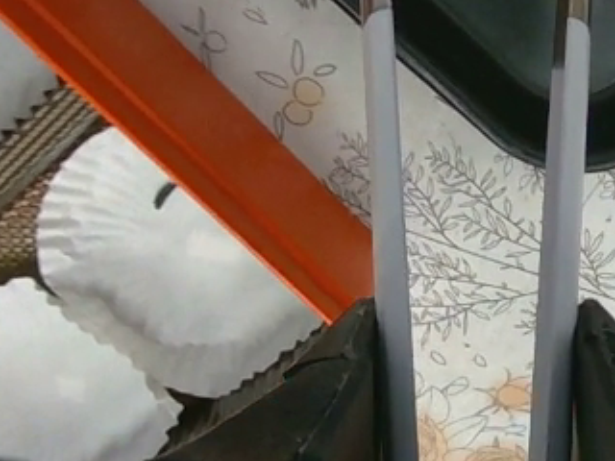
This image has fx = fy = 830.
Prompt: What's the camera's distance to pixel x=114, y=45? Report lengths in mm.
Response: The depth is 233 mm.

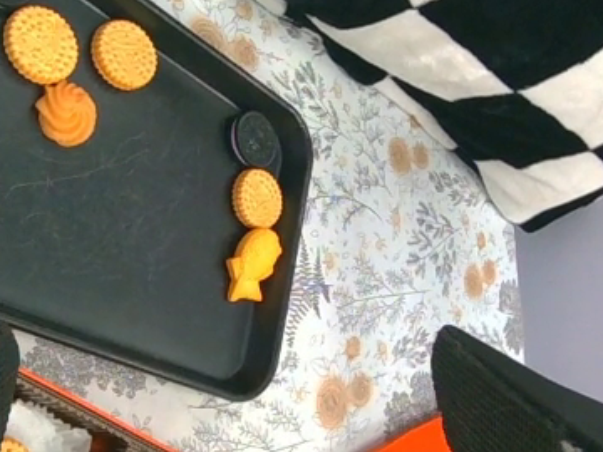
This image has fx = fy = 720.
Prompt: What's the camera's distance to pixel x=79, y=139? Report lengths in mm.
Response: The depth is 450 mm.

